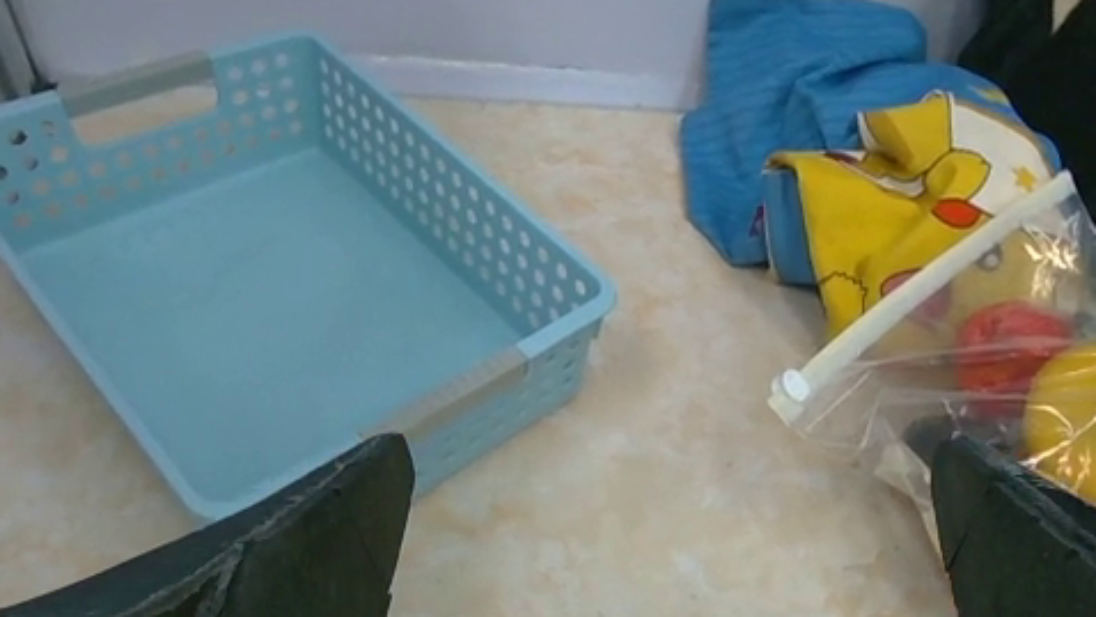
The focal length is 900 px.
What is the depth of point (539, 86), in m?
0.696
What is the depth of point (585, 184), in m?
0.621
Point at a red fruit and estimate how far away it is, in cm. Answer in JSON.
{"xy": [1010, 340], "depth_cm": 44.3}
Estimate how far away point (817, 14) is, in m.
0.677
